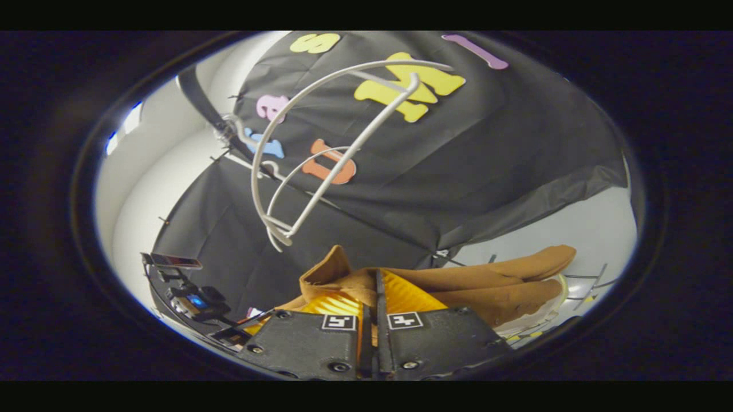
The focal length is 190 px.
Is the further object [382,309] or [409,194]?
[409,194]

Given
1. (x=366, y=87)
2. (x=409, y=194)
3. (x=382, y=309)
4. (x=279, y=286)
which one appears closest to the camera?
(x=382, y=309)

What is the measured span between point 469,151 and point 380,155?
34.4 cm

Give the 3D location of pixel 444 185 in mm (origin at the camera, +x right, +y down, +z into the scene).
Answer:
(315, -116, 703)

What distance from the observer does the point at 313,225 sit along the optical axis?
96.0cm

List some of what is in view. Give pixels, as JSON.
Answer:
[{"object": "garment", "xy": [503, 280]}]

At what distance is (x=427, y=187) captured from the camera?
0.726 metres

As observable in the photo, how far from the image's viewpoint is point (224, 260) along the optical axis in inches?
42.86

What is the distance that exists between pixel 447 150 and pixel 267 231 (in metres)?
1.180

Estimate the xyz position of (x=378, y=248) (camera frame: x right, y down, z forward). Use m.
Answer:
(0.061, 0.235, 0.988)

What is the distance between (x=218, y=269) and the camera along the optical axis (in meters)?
1.028

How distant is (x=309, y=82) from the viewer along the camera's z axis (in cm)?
47.5

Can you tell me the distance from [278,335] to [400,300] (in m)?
0.070

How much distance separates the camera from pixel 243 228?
1112 millimetres

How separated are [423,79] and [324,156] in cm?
50.2

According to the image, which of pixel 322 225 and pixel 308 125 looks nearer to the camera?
pixel 308 125

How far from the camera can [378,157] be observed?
688 mm

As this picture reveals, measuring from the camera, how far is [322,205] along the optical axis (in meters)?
0.887
